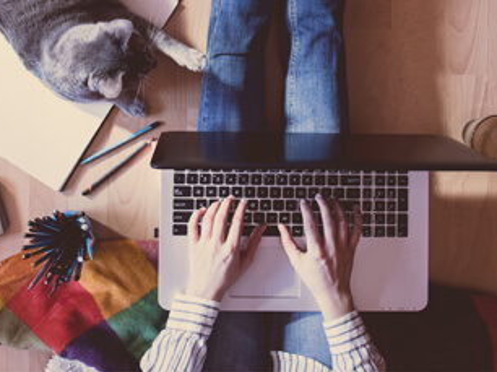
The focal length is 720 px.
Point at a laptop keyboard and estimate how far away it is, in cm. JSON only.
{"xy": [286, 192], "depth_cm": 88.0}
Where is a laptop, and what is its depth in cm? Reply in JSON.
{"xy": [304, 177], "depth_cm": 87.3}
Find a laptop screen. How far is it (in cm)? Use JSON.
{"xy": [314, 151], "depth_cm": 80.3}
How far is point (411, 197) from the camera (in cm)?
86.8
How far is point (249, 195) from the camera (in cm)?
88.1
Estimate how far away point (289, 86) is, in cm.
100.9
